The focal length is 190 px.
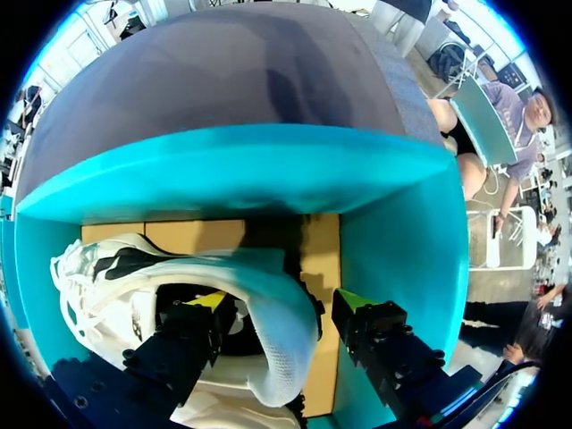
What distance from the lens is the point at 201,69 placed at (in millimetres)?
204

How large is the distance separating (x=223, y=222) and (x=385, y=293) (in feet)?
0.494

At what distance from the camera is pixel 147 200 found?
0.286ft

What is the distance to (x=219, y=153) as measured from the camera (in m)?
0.050

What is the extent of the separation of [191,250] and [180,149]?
14.7cm

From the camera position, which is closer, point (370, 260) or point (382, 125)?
point (370, 260)

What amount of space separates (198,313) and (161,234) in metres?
0.134

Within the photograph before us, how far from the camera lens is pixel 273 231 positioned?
17.9cm

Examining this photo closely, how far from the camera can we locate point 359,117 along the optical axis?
0.692ft

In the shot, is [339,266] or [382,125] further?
[382,125]

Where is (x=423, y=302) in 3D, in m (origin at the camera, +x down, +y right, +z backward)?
(0.040, 0.067, -0.066)

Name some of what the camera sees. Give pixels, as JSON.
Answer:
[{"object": "white mesh sneaker", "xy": [269, 344]}]

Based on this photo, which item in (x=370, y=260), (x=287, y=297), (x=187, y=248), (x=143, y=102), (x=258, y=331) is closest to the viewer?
(x=258, y=331)

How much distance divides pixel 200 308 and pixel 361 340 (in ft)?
0.243

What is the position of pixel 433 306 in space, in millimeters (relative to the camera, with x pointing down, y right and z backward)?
(40, 68, -60)

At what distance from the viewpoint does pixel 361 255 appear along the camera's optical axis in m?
0.140

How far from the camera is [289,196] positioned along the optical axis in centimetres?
10.3

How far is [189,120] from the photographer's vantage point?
19.1 cm
